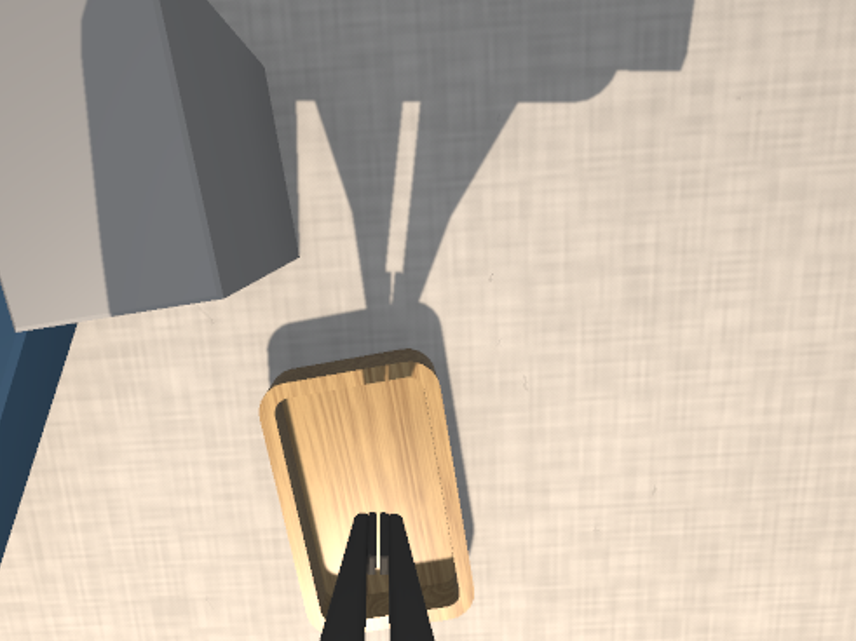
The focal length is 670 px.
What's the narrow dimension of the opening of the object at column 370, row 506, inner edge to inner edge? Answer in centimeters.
4.6 cm

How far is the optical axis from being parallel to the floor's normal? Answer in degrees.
10 degrees

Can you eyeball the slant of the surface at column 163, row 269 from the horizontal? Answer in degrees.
0 degrees

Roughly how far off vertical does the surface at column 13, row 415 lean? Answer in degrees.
0 degrees

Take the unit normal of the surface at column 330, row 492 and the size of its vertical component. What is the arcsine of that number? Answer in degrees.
90 degrees

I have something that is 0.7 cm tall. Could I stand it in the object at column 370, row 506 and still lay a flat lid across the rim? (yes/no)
Yes

